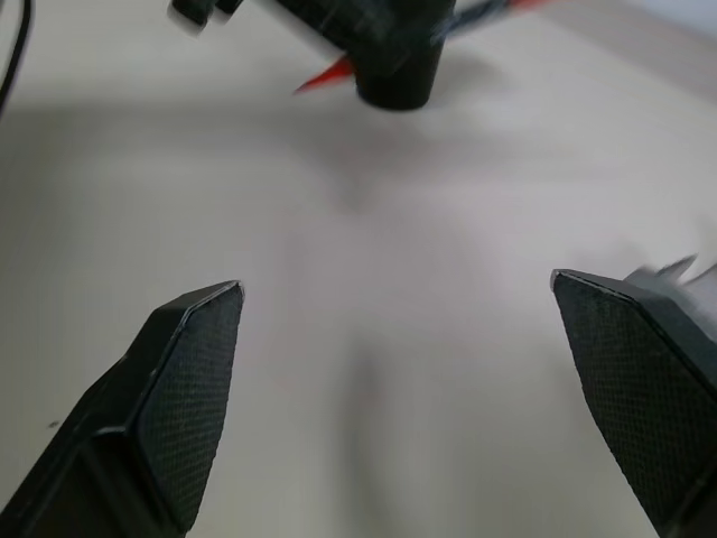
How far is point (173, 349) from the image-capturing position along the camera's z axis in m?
0.066

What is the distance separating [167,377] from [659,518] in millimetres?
77

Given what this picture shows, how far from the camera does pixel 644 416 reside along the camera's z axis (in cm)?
7.0

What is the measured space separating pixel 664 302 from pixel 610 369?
0.015 metres

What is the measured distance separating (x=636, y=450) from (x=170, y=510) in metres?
0.074

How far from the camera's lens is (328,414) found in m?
0.167

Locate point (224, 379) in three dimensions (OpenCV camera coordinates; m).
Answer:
(-0.025, 0.022, 0.088)

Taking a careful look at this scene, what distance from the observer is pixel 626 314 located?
0.074m

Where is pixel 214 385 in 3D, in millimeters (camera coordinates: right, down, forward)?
(-25, 22, 81)

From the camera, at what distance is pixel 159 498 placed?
0.062 meters

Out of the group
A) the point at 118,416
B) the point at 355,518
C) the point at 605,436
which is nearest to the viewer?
the point at 118,416

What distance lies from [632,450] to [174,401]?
0.243 feet

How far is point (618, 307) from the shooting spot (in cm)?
7.7

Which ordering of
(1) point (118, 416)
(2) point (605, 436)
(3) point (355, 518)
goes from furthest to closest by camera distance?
(3) point (355, 518), (2) point (605, 436), (1) point (118, 416)

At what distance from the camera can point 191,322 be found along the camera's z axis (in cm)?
7.3

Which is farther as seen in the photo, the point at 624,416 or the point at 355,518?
the point at 355,518

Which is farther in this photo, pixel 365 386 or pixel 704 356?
pixel 365 386

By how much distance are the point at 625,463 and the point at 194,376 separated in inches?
2.92

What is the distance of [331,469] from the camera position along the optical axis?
0.153 metres

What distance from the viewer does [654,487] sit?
67 mm

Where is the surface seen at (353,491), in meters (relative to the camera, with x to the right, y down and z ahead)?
(0.000, 0.075, 0.149)

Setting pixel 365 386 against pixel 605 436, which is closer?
pixel 605 436
